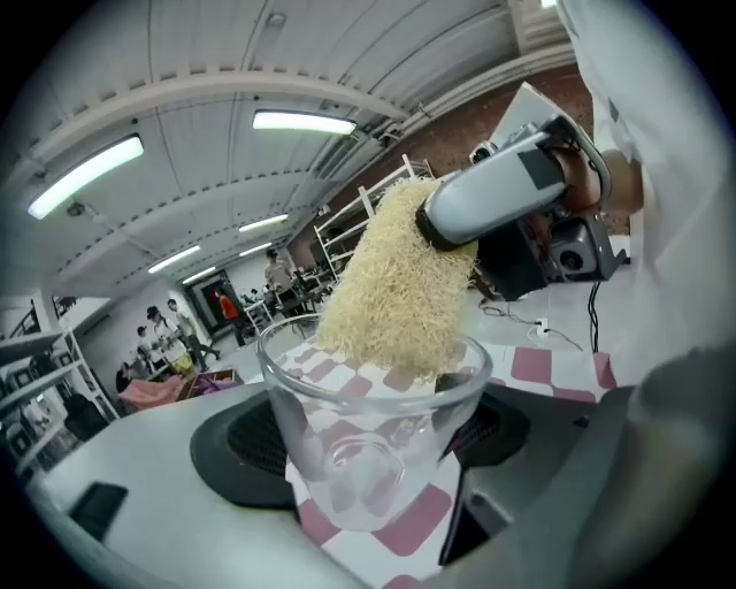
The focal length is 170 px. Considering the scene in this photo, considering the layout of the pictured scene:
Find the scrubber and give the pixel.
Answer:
(397, 282)

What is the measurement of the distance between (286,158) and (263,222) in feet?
6.22

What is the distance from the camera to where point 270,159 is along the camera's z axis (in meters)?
2.13

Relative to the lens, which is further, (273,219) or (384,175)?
(273,219)

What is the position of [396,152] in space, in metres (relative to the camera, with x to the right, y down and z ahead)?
(0.475, -2.538, 2.583)

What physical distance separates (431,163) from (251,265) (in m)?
6.23

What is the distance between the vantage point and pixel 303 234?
5.26m

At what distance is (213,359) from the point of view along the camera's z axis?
3.46 meters

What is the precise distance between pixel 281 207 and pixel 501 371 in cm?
531.6

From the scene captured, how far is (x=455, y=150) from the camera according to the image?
1959mm

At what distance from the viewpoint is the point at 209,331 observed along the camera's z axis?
516.2cm

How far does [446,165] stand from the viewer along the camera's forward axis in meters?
2.17

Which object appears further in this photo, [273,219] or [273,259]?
[273,219]

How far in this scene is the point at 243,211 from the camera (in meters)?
3.28

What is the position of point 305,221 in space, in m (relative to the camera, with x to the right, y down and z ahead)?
(-2.058, -2.331, 5.141)

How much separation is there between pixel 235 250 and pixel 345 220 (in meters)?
4.11

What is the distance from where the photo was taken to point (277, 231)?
5.42 metres

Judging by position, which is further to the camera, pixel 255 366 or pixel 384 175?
pixel 384 175

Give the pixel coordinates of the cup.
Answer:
(368, 425)
